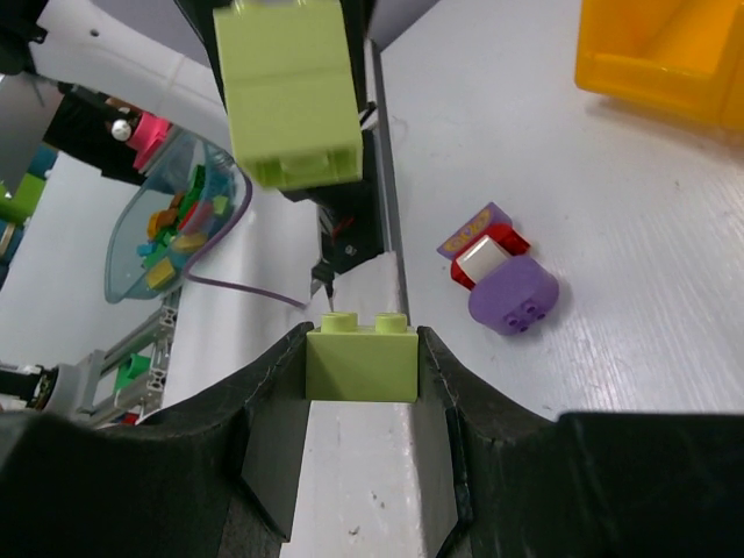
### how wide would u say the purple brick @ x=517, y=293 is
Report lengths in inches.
Roughly 2.4 inches.

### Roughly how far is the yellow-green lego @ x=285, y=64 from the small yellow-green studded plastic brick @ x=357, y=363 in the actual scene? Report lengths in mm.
Roughly 80 millimeters.

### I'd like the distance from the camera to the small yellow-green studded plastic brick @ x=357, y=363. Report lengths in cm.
Roughly 12.7 centimeters.

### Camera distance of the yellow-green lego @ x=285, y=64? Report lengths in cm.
Roughly 11.3 centimeters.

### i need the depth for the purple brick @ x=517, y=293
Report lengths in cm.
Roughly 33.1 centimeters.

